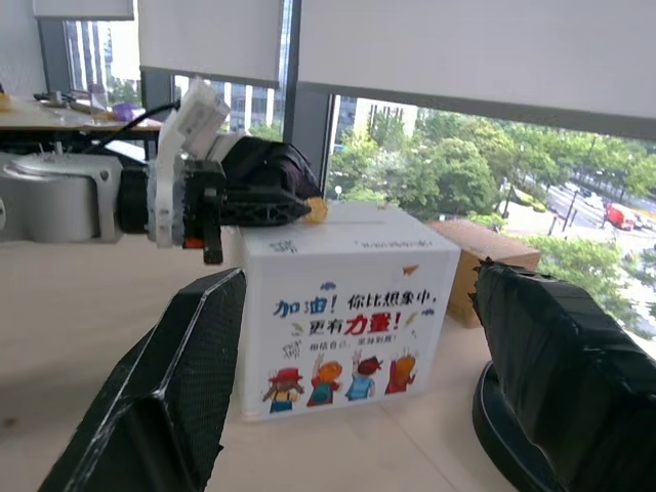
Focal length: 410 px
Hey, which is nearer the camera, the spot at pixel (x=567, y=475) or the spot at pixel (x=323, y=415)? the spot at pixel (x=567, y=475)
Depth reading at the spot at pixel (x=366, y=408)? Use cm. roughly 31.7 centimeters
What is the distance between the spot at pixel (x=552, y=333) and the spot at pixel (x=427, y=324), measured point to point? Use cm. roughly 24.2 centimeters
